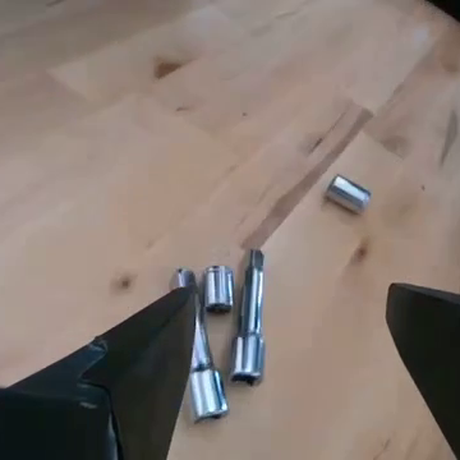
Compared with the jaws, the single short silver socket @ <346, 194> is off to the right.
To be level with the single short silver socket @ <346, 194>, the gripper must still advance 16cm.
